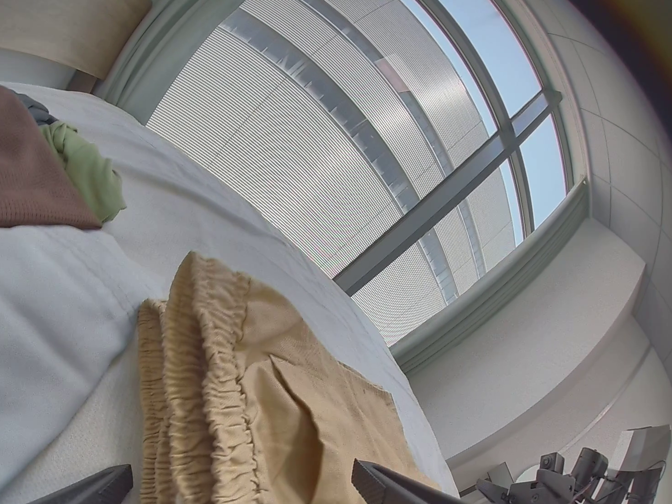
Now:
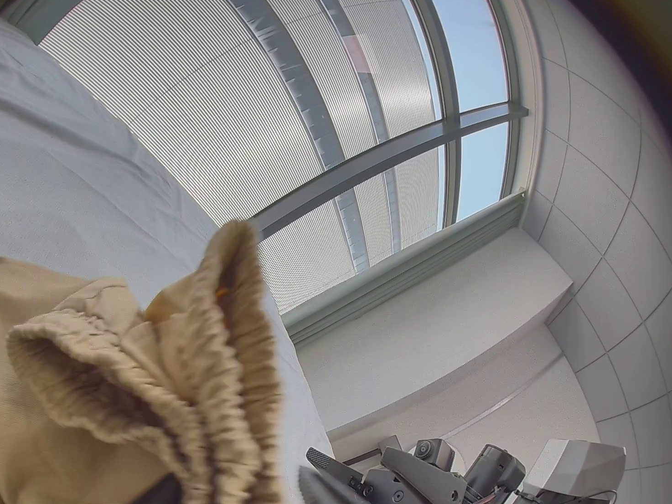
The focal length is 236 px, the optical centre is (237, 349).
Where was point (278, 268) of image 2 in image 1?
[379, 309]
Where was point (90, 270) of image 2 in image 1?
[325, 351]
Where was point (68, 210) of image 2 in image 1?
[292, 304]
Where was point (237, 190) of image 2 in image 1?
[335, 244]
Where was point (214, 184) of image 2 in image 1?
[316, 242]
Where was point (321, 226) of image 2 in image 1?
[413, 263]
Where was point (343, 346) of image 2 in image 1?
[447, 375]
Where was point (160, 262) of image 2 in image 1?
[336, 332]
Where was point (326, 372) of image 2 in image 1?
[433, 403]
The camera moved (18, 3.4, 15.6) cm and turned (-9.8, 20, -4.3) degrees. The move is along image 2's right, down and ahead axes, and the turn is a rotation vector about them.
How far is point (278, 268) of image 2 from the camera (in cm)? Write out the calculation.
Match in image 1: (379, 309)
Lens distortion: too large to triangulate
Depth ≈ 146.4 cm
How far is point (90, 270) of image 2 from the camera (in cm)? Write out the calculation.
Match in image 1: (325, 351)
Lens distortion: too large to triangulate
Depth ≈ 23.7 cm
